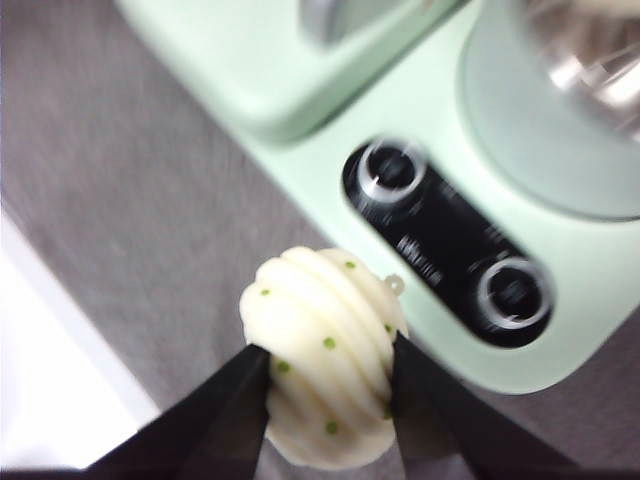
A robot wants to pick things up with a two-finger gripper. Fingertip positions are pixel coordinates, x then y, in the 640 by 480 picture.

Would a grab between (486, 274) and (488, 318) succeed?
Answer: No

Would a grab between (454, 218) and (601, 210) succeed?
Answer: No

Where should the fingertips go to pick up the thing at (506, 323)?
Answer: [[482, 350], [523, 242]]

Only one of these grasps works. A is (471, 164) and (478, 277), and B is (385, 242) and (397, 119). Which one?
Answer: B

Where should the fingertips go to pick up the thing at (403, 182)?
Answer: [[383, 232], [392, 128]]

